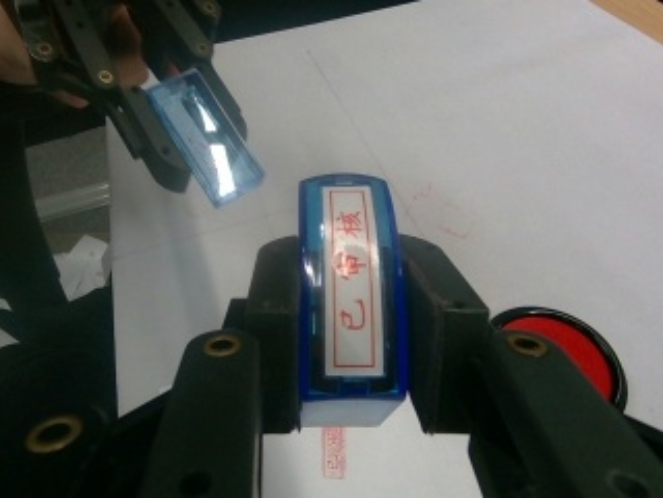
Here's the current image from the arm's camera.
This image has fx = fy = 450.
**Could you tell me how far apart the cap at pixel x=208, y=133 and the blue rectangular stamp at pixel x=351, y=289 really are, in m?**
Approx. 0.112 metres

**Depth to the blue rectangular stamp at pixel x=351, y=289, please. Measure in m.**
Approx. 0.088 metres

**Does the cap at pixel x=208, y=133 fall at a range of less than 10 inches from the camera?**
Yes

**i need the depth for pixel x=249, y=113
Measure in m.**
Approx. 0.384 metres

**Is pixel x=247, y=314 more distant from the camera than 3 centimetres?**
Yes

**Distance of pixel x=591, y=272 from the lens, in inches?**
Approx. 10.8 inches

